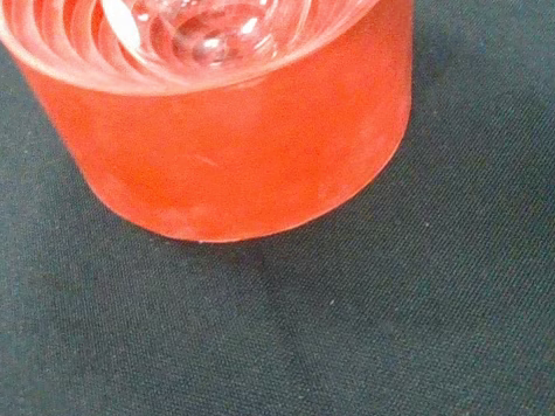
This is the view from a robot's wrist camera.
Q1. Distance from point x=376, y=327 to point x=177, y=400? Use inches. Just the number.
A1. 1.7

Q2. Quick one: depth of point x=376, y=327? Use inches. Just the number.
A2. 5.9

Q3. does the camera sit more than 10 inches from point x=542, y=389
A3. No

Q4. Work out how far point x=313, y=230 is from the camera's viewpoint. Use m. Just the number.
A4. 0.168

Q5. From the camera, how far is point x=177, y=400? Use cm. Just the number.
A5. 14.8

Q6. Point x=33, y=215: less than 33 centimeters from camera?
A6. Yes

